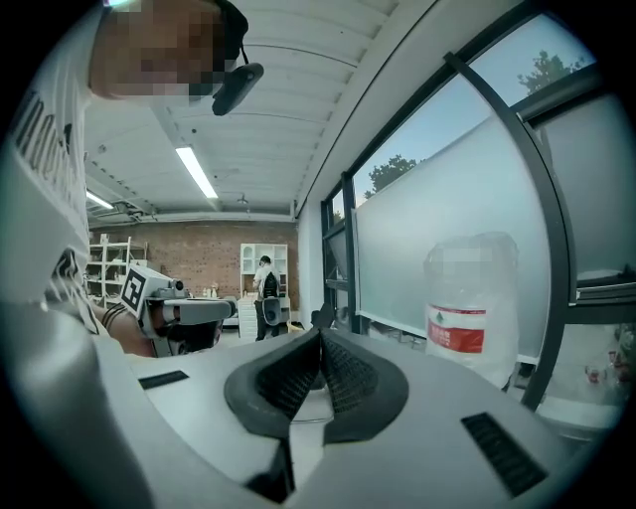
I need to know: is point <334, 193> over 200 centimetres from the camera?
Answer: Yes.
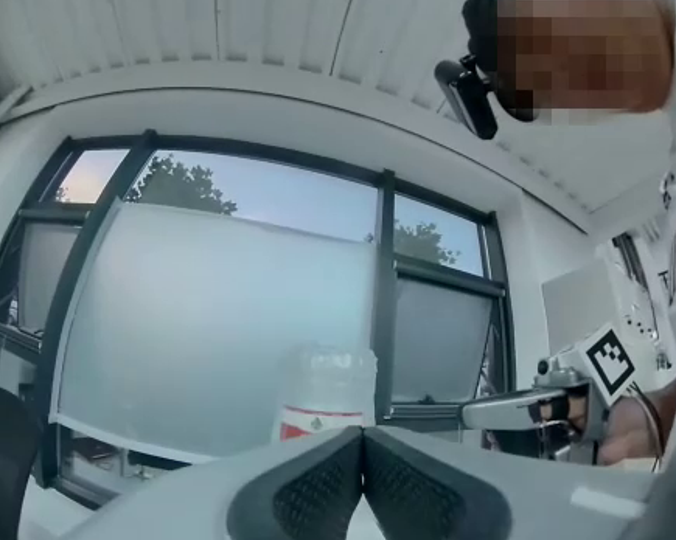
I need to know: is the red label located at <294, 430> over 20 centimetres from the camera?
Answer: Yes.
